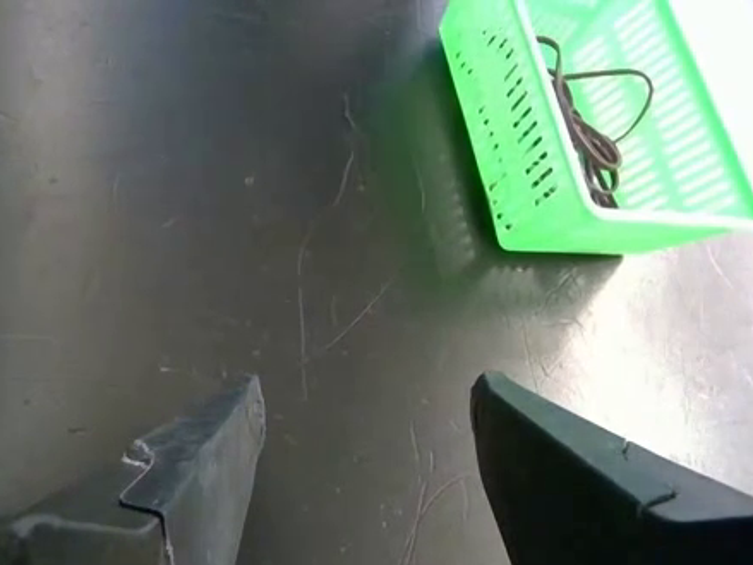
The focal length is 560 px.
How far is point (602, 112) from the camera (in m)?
0.289
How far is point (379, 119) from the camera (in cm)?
24.5
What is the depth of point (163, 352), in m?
0.173
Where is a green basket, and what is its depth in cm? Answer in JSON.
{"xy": [686, 196], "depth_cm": 25.9}
